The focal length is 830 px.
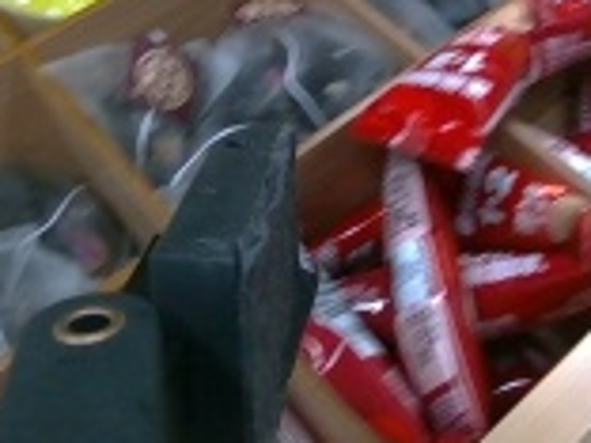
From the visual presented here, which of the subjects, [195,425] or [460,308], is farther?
[460,308]

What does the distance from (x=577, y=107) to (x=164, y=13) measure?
0.370ft

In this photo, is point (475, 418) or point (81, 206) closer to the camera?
point (475, 418)

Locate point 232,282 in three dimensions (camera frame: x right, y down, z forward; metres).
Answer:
(-0.005, 0.005, 0.071)

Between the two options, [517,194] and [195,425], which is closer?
[195,425]

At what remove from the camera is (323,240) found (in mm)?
196

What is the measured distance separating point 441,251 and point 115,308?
0.101 meters

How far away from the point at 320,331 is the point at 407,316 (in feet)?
0.058

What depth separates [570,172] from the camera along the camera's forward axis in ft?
0.549

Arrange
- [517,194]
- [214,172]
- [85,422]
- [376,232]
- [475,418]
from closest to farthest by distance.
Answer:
1. [85,422]
2. [214,172]
3. [475,418]
4. [517,194]
5. [376,232]

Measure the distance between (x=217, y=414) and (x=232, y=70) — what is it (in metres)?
0.143

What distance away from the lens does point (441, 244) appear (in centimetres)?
16.5

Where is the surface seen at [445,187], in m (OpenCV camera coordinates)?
(0.033, -0.008, 0.179)

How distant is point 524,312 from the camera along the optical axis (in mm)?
167

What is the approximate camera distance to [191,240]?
7.3 cm

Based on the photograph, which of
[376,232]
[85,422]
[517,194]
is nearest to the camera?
[85,422]

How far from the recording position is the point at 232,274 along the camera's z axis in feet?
0.233

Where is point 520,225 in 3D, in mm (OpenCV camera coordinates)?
(48, 1, 172)

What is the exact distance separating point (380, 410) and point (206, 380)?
0.083 meters

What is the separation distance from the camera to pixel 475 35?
0.177 metres

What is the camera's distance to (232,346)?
7.4 centimetres

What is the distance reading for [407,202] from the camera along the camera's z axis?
0.170m
